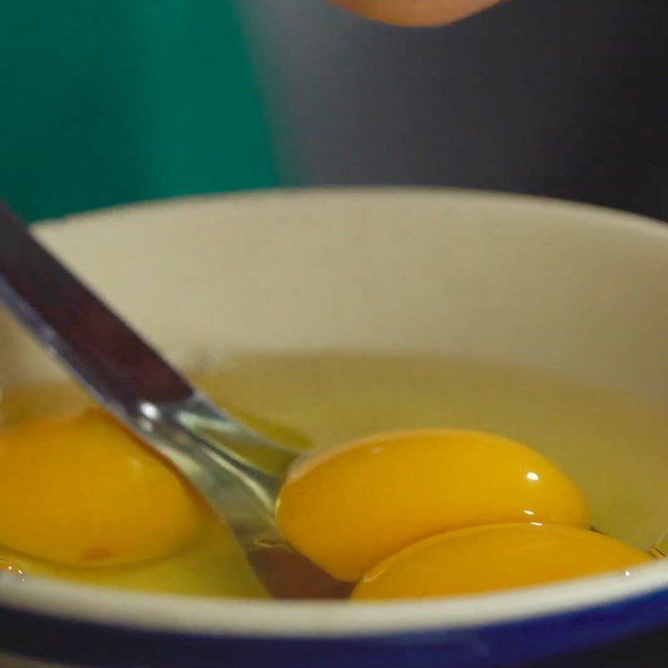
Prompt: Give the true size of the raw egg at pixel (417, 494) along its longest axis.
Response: 39 mm

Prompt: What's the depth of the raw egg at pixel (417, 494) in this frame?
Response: 189 mm

